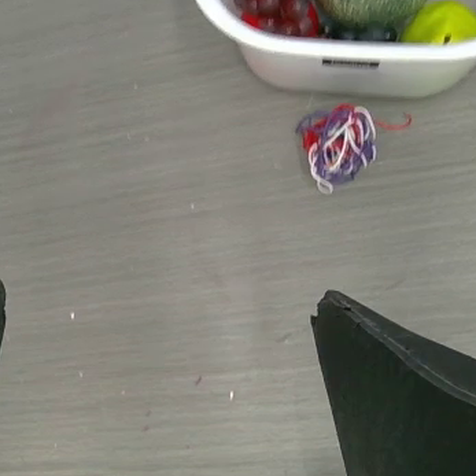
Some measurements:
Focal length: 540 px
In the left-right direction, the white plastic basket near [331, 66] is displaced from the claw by 141 mm right.
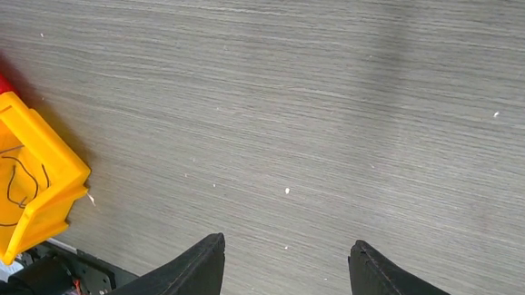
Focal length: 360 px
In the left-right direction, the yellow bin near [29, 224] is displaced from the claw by 286 mm left.
